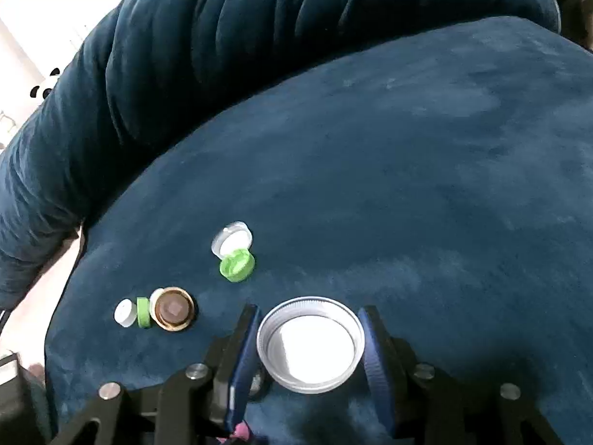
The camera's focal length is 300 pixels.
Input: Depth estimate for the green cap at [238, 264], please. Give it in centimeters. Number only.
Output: 24.7
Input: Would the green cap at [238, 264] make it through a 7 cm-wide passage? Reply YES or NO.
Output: YES
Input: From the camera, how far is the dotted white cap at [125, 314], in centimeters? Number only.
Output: 28.0
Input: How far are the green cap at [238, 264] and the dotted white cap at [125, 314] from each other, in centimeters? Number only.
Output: 15.8
